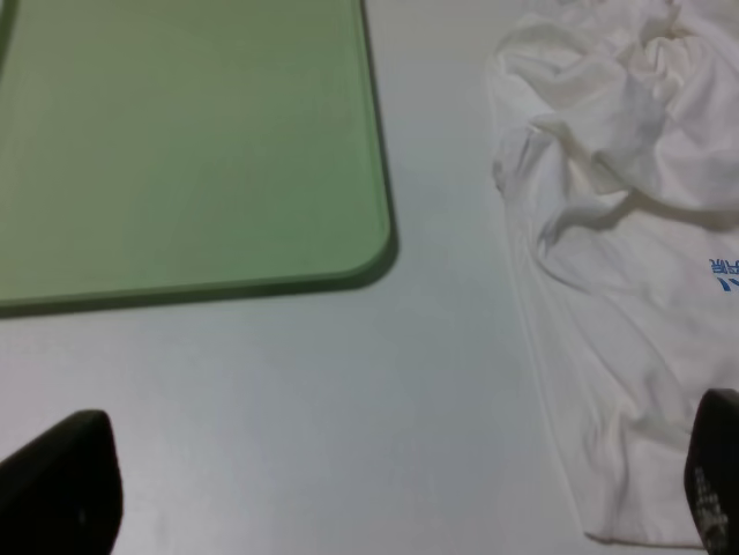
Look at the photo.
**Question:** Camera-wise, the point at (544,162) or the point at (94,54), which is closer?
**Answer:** point at (544,162)

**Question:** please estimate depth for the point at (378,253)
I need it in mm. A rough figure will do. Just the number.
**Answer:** 401

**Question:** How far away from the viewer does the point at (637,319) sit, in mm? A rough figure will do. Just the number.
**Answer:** 381

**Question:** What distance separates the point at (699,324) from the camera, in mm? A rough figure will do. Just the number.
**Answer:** 383

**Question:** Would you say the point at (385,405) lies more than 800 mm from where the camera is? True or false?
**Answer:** False.

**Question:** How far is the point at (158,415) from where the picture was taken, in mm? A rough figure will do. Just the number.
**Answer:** 357

